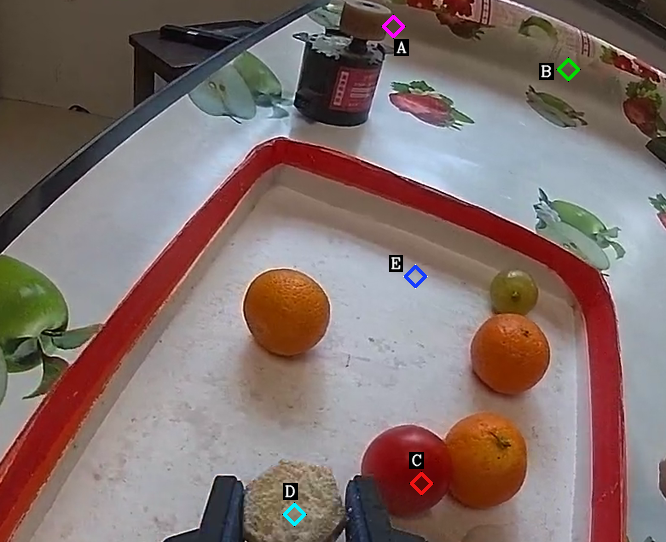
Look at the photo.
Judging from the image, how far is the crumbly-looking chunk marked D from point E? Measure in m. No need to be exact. 0.18m
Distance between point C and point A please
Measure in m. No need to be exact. 0.55m
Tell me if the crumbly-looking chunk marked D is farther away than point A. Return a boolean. false
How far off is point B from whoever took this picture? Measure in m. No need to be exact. 0.59m
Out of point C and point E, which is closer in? point C
